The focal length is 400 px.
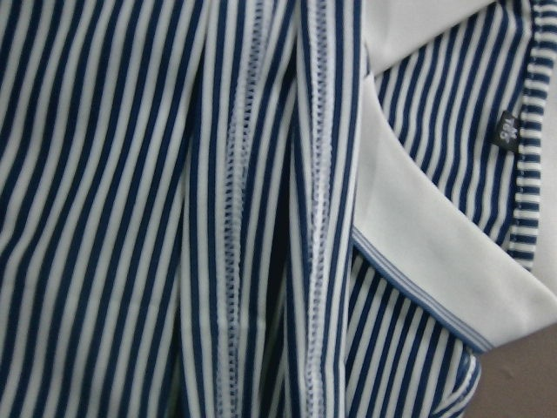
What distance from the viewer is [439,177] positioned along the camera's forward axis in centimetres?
16.3

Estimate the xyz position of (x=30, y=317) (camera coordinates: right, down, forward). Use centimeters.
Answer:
(-7.7, 3.4, 12.4)

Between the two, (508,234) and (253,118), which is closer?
(253,118)

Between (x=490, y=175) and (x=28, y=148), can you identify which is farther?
(x=490, y=175)

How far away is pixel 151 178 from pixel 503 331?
0.14 m

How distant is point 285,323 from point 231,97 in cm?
7.9

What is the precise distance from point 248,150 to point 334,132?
3.0cm

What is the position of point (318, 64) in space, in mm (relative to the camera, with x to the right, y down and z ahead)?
(13, -48, 135)

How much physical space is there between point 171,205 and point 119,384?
0.06 m

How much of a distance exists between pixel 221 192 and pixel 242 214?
0.034 ft

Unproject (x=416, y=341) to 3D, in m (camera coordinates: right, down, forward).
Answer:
(0.052, 0.051, 0.154)

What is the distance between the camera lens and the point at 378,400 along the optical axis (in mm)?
150

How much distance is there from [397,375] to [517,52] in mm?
142

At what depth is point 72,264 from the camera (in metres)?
0.13

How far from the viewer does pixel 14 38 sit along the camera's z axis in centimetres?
12.6

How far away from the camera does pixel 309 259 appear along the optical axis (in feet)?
0.43

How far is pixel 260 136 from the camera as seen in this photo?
13.7cm

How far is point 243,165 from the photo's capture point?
13.6cm

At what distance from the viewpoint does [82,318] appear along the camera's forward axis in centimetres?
12.7

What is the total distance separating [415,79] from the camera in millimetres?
165
